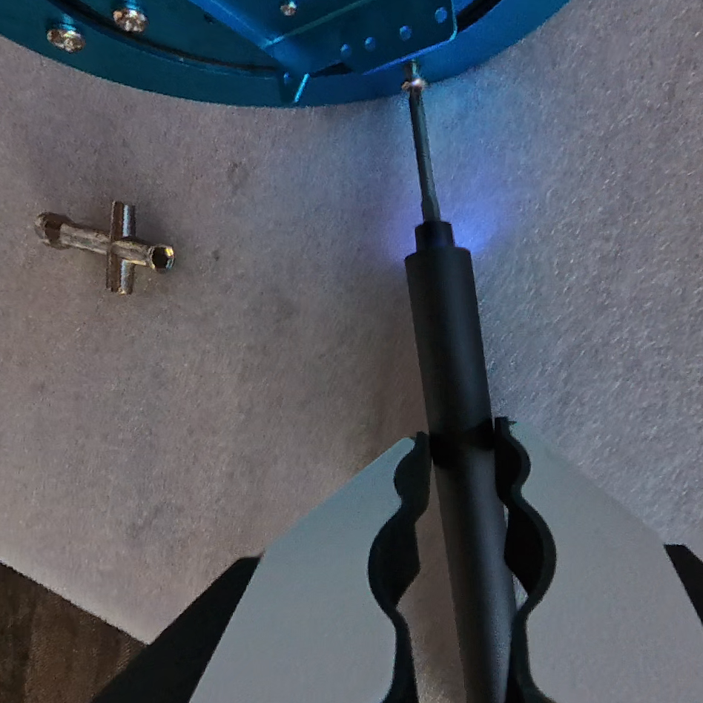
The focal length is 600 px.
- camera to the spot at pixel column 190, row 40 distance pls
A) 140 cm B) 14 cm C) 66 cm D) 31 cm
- B
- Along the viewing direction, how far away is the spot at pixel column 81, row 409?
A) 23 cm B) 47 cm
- A
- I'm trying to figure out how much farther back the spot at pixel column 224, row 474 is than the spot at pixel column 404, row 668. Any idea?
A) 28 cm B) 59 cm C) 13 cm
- C
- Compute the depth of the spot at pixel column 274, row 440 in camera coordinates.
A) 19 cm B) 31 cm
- A
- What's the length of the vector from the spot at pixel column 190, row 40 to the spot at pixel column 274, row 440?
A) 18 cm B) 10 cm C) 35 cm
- B
